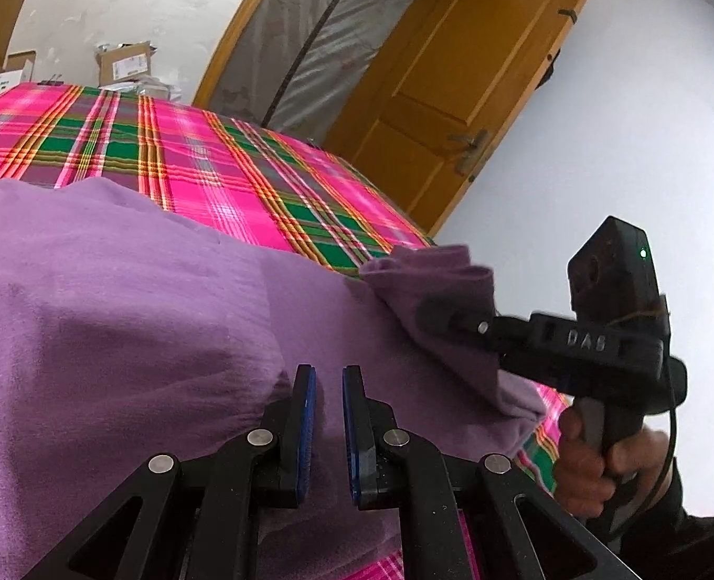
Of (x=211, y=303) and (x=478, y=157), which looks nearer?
(x=211, y=303)

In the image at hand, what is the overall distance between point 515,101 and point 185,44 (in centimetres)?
123.8

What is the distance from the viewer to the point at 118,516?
4.2 centimetres

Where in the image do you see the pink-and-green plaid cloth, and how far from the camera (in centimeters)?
(208, 160), 32.3 centimeters

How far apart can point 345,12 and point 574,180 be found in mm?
1404

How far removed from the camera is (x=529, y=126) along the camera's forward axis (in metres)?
1.038

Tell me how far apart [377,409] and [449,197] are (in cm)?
107.5

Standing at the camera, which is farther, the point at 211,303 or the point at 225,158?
the point at 225,158

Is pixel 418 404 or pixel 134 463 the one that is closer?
pixel 134 463

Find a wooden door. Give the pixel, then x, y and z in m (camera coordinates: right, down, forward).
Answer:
(465,87), at (0.434, -0.777, 1.019)

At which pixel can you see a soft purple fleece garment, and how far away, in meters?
(87, 328), 0.089 meters

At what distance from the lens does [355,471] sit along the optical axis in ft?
0.235

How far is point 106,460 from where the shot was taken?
0.072 m

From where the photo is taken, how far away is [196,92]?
1028mm

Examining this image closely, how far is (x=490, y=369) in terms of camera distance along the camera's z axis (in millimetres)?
175

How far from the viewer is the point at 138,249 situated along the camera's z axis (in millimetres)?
136

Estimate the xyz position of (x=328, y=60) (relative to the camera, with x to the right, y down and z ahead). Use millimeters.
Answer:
(-130, -1256, 1439)

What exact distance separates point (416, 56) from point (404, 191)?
29.37 inches

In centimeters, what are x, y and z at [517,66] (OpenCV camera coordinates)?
(58.7, -78.3, 83.7)

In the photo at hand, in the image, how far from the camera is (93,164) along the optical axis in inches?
7.83
